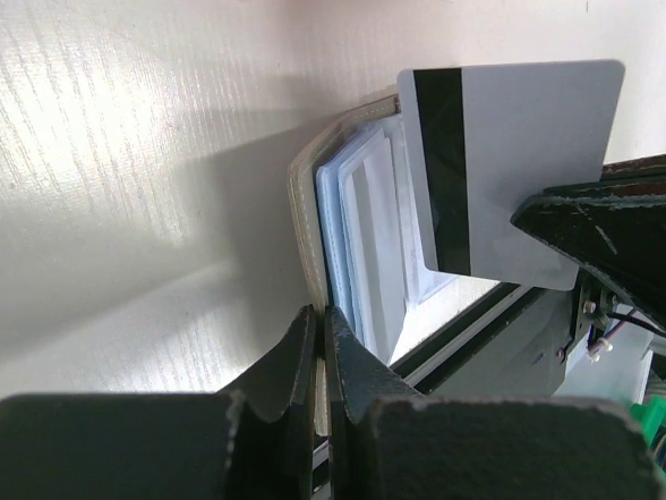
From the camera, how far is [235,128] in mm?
146

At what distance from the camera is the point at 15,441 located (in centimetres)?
3.1

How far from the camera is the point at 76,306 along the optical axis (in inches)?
4.92

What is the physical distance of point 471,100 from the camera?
12.6cm

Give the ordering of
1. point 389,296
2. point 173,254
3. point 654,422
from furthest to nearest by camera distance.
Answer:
1. point 654,422
2. point 389,296
3. point 173,254

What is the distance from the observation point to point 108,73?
11.7 cm

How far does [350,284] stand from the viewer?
6.04 inches

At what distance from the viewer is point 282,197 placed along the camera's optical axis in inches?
6.57

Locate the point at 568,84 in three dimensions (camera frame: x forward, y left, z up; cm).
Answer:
(11.3, -5.9, 4.2)

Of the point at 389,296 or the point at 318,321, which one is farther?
the point at 389,296

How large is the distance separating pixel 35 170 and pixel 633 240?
160 mm

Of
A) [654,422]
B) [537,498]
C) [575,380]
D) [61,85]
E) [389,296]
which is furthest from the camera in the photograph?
[654,422]

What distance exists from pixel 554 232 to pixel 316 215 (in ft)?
0.235

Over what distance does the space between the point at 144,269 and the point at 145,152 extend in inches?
1.39

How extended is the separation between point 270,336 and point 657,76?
19.26 inches

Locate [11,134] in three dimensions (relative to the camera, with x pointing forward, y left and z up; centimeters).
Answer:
(10.6, 7.7, 2.8)

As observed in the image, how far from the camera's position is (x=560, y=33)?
0.936ft

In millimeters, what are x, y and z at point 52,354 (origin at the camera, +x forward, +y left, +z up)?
(124, 80, -30)

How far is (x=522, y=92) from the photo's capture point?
119 millimetres

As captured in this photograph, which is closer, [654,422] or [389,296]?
[389,296]

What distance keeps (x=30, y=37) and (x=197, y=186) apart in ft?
0.184

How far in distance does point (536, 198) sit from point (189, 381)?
130mm

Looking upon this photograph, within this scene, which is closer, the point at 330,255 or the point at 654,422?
the point at 330,255
